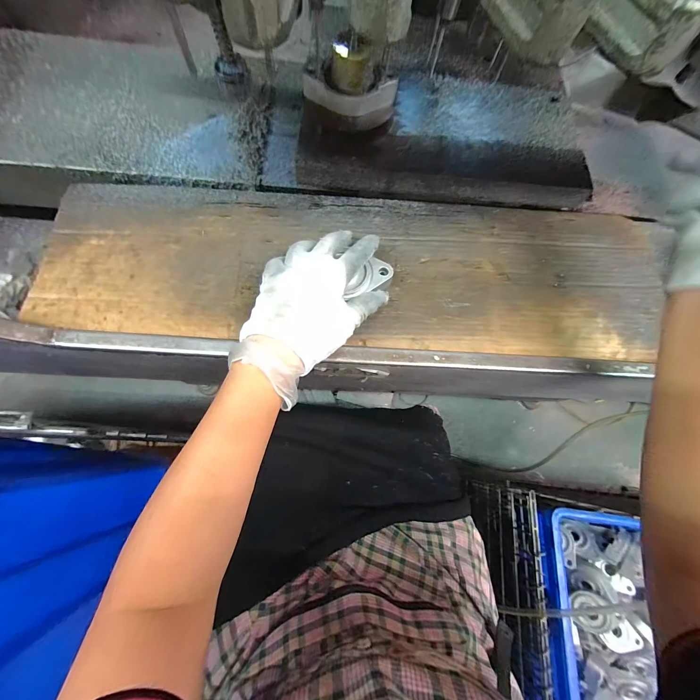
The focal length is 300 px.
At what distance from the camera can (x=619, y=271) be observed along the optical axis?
340 millimetres

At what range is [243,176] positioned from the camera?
0.387m

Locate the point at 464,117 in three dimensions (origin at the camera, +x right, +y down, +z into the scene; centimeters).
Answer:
(14.3, -29.0, 36.8)

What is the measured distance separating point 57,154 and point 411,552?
738mm

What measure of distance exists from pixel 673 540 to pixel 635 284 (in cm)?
25.5

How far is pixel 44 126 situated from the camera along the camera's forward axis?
0.395 metres

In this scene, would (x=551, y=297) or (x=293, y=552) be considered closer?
(x=551, y=297)

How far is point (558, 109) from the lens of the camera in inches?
15.12

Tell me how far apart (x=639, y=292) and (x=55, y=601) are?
70.9cm

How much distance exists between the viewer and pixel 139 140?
394 millimetres

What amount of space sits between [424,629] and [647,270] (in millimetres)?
486

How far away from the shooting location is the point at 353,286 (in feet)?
0.988

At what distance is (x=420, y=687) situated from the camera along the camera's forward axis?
214 mm

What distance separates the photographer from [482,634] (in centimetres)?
37.8

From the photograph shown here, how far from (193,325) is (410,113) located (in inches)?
14.04

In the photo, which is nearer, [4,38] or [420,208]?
[420,208]

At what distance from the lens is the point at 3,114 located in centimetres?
39.4

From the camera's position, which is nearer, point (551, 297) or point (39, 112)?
point (551, 297)

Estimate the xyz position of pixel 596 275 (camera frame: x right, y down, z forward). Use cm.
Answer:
(28.3, -8.5, 33.9)

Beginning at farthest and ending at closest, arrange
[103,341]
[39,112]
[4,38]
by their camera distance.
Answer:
[4,38] > [39,112] > [103,341]

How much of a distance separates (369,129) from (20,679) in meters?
0.637

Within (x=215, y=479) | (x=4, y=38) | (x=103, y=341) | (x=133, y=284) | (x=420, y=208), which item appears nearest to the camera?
(x=215, y=479)

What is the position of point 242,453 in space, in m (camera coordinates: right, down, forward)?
(-0.089, 0.085, 0.243)
